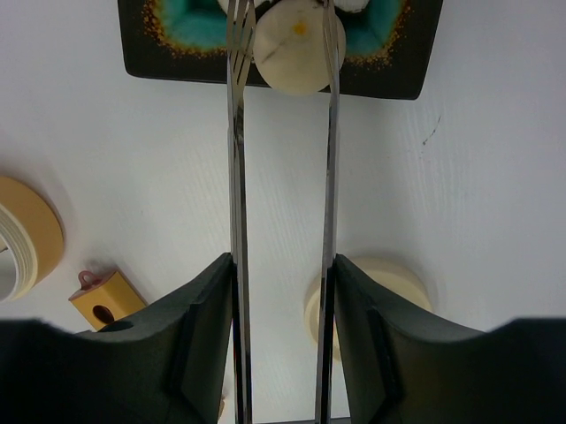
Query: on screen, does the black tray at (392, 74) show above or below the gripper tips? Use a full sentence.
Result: In the photo, the black tray at (392, 74) is above the gripper tips.
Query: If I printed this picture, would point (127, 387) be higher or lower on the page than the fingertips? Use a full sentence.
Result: In the picture, point (127, 387) appears lower than the fingertips.
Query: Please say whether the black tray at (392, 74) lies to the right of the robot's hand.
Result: Yes
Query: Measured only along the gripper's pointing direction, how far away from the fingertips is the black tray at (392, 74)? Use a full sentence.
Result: The forward distance from the fingertips along the approach axis to the black tray at (392, 74) is 5.5 inches.
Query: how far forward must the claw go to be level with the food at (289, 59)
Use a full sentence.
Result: For the fingertips to be even with the food at (289, 59), the arm must advance 4.8 inches.
